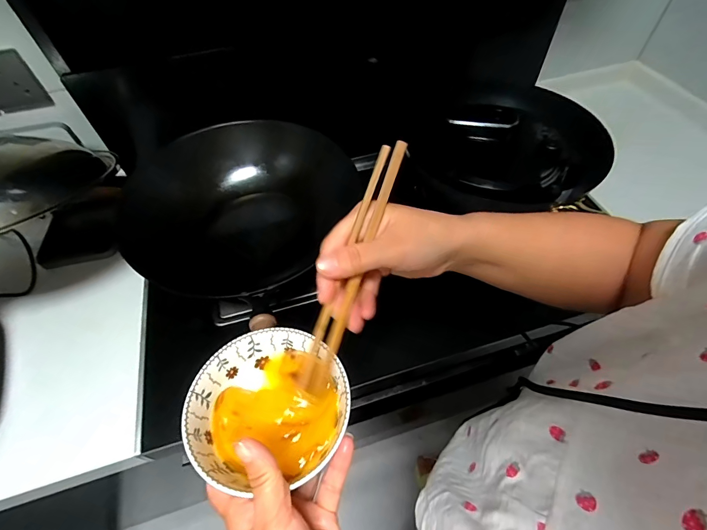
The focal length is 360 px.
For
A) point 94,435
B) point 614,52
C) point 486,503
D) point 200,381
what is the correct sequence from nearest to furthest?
point 486,503
point 200,381
point 94,435
point 614,52

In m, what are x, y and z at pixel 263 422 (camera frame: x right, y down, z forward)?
(-0.065, 0.115, 0.262)

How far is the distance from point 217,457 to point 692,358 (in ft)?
0.984

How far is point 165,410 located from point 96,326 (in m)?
0.191

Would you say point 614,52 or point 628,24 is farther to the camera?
point 614,52

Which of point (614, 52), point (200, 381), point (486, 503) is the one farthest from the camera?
point (614, 52)

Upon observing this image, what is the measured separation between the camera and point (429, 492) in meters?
0.277

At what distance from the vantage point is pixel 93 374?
1.872 ft

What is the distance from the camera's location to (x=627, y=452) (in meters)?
0.189

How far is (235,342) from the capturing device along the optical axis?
0.284 metres

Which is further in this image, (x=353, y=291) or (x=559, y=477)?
(x=353, y=291)

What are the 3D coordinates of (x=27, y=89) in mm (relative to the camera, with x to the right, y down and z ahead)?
(-580, -314, 640)

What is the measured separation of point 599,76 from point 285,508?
117.0 centimetres

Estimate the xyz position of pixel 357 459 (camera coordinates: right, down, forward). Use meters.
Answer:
(0.013, 0.646, 1.195)

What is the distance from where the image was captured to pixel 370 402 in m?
0.664

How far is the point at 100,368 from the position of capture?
0.574 meters

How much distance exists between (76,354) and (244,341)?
481 mm

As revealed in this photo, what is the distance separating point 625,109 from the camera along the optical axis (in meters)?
0.882

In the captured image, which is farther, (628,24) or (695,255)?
(628,24)

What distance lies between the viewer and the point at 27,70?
62.0cm

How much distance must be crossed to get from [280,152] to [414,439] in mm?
1043

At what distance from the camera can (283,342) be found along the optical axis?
11.67 inches

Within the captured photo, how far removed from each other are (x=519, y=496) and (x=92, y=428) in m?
0.586
